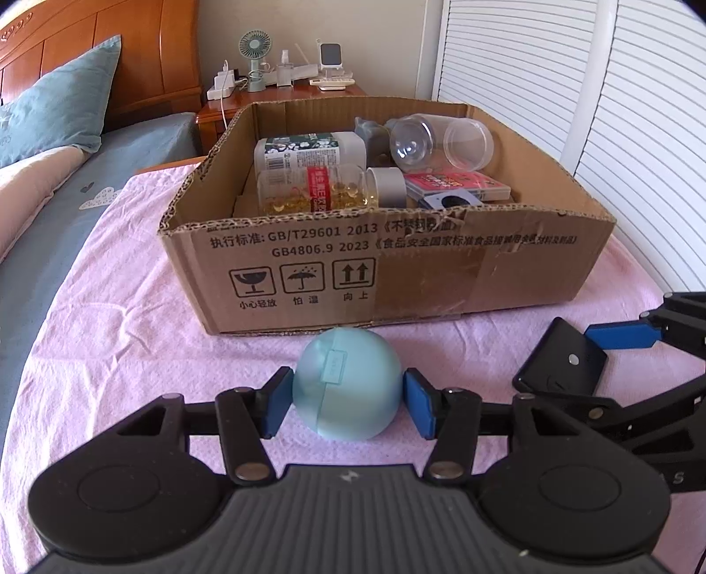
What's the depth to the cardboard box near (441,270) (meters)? Approx. 0.157 m.
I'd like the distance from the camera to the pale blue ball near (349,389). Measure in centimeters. Approx. 13.1 cm.
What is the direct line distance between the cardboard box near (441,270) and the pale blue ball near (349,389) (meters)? Approx. 0.073 m.
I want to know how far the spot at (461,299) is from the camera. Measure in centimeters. Approx. 17.7 cm.
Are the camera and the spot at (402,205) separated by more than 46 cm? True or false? False.
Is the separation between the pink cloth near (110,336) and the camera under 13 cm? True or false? False.
